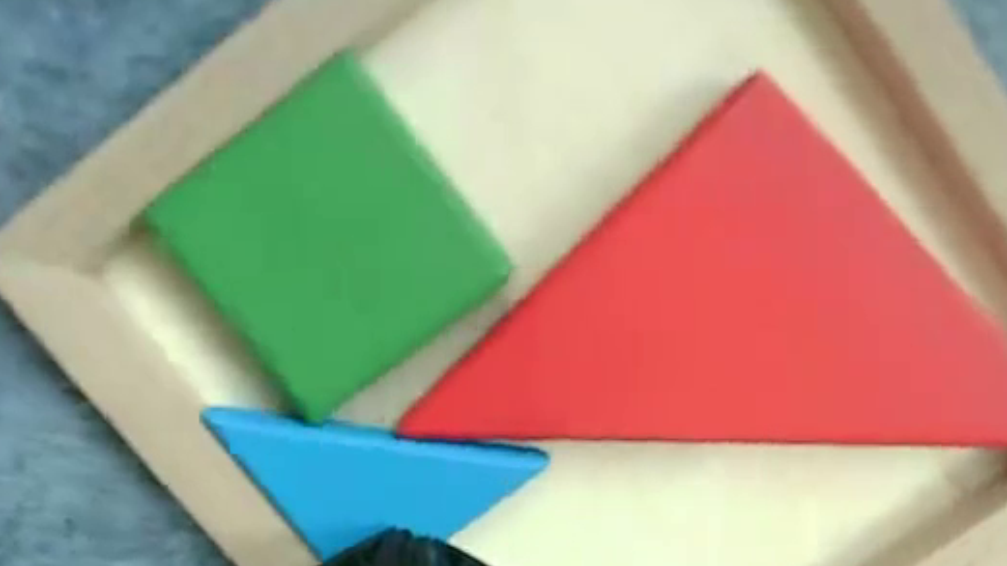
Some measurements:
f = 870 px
1. If image x increased to the left instead, would the x of the red triangle at pixel (752, 300) minus the x of the green square be negative or positive?
negative
2. With y pointing up, when moving the mouse from the green square to the light blue triangle at pixel (345, 483), is the vertical offset positive or negative?
negative
3. Loading items starting from the right side of the image, is the light blue triangle at pixel (345, 483) loaded after or before the red triangle at pixel (752, 300)?
after
